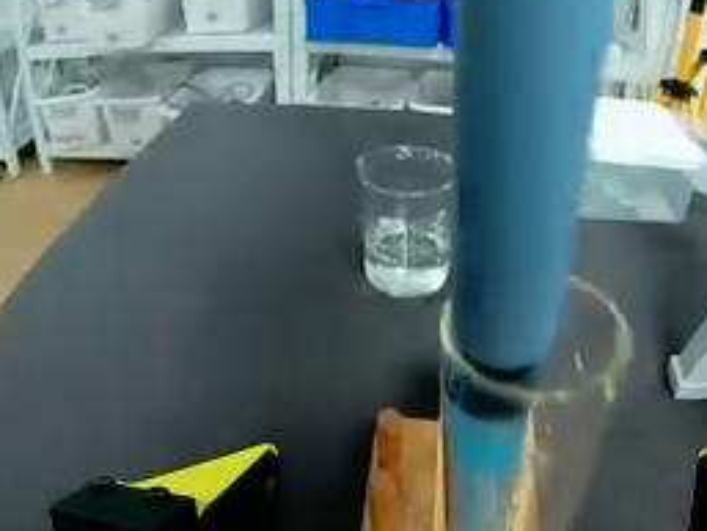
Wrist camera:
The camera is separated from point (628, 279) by 38.9 centimetres.
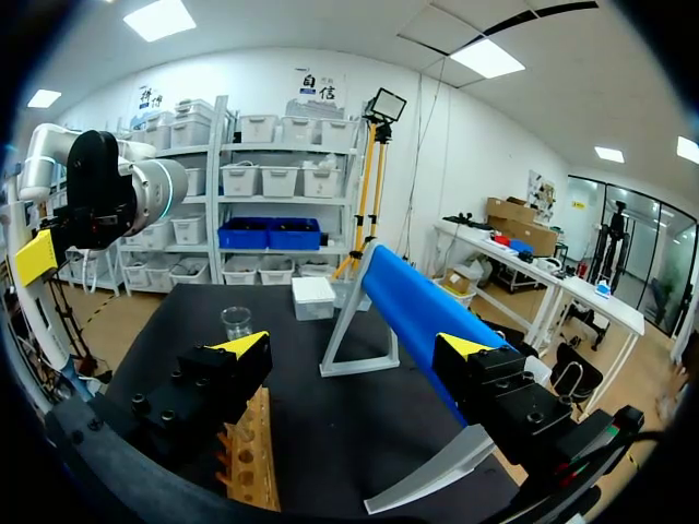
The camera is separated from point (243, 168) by 146.9 centimetres.
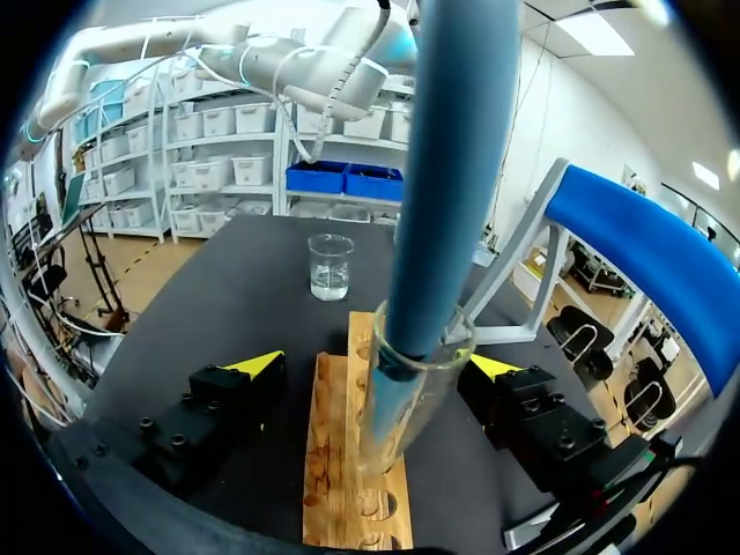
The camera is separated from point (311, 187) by 160.5 centimetres.
